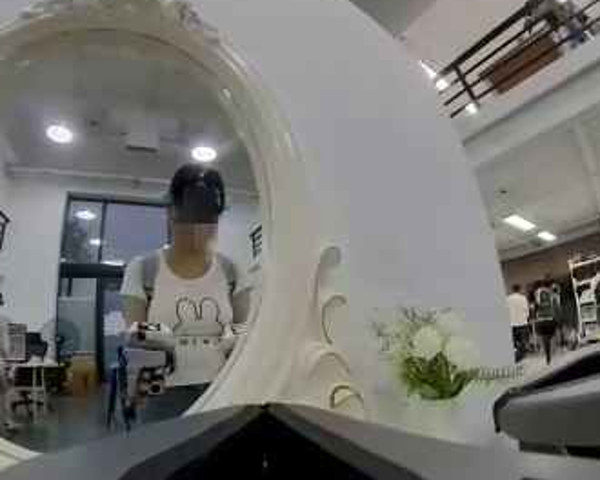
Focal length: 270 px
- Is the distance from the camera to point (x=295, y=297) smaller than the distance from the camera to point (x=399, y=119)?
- yep
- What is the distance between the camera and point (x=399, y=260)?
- 19.2 inches
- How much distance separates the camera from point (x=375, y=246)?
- 18.3 inches
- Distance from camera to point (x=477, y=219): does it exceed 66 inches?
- nope
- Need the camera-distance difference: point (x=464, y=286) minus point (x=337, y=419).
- 20.4 inches
